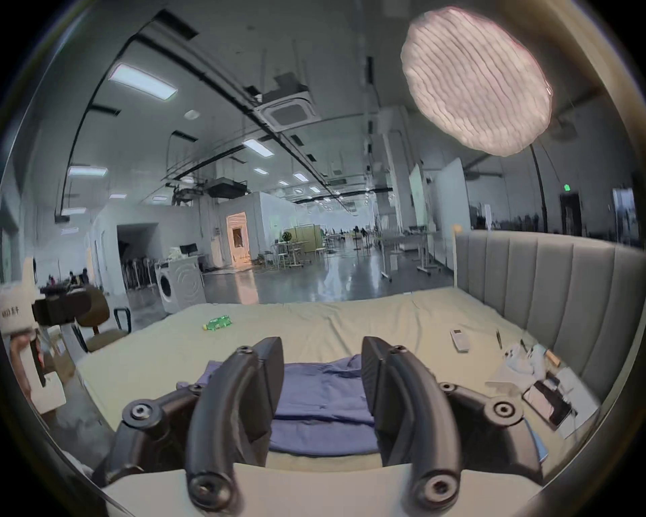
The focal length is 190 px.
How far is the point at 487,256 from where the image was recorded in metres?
0.635

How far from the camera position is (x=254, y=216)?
6975 millimetres

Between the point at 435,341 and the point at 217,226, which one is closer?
the point at 435,341

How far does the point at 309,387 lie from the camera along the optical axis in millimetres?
479

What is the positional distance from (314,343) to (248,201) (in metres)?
7.288

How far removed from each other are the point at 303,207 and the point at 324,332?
6918mm

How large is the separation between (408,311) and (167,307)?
3.188 m

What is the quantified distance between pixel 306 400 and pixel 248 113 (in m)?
4.383

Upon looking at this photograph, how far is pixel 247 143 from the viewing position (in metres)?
3.848

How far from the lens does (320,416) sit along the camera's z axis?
0.364 m

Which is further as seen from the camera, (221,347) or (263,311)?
(263,311)

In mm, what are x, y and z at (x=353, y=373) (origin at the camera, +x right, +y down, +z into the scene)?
(91, 348, 506)

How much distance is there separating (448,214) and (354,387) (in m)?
3.123

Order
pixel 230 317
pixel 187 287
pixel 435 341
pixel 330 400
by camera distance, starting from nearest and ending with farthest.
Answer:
pixel 330 400
pixel 435 341
pixel 230 317
pixel 187 287

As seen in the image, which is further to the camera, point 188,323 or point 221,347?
point 188,323

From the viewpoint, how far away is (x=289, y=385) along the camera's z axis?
490 mm

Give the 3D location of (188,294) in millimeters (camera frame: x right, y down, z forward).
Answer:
(-2134, 559, 2508)

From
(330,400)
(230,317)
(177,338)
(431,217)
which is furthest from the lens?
(431,217)

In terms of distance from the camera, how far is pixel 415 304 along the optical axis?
1058 mm

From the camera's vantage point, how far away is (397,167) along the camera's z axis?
4665mm

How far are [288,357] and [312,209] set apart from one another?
7.085 m

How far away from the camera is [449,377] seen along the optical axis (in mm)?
416

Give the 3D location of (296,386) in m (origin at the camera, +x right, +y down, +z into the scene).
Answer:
(-0.078, 0.380, 0.485)
